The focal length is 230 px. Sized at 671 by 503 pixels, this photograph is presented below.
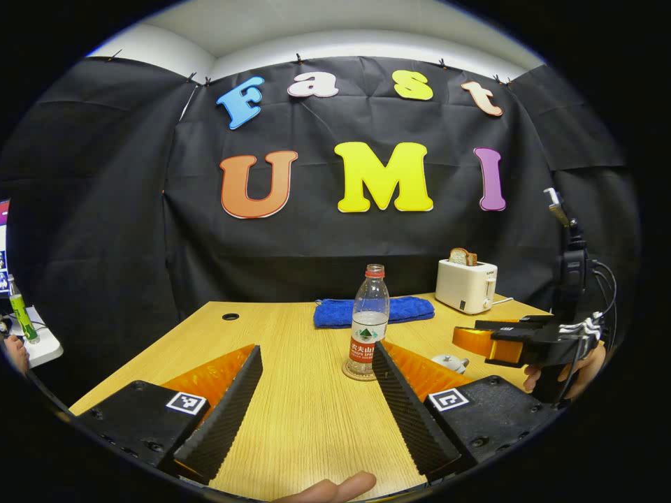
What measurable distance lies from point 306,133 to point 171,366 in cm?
86.9

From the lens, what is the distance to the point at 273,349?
0.407 metres

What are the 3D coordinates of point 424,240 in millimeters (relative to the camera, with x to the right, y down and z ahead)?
(300, -42, 709)

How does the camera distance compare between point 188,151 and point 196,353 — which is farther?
point 188,151

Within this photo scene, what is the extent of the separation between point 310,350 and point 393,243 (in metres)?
0.455

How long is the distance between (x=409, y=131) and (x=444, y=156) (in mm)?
165

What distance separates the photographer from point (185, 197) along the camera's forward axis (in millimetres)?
662

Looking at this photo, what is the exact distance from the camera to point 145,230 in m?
0.563

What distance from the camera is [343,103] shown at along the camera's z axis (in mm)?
679

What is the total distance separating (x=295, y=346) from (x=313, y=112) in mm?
863

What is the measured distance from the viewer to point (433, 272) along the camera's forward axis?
732 mm

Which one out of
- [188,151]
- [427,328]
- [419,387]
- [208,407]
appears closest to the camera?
[208,407]

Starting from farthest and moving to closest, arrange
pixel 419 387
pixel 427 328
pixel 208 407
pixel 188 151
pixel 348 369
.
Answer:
pixel 188 151
pixel 427 328
pixel 348 369
pixel 419 387
pixel 208 407

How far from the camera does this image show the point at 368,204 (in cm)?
69.8

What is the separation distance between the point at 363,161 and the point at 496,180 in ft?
1.785

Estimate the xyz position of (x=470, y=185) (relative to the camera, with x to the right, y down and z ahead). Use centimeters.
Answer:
(51.5, -28.5, 70.6)

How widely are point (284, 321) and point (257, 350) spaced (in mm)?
459

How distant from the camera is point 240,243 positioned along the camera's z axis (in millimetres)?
691

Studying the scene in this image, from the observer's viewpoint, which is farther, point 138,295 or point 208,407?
point 138,295

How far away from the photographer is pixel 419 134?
697 millimetres

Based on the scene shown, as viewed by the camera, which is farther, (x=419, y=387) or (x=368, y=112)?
(x=368, y=112)

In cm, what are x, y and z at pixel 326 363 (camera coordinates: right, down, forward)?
(-1.3, 23.4, 36.3)

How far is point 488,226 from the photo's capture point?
71.4cm
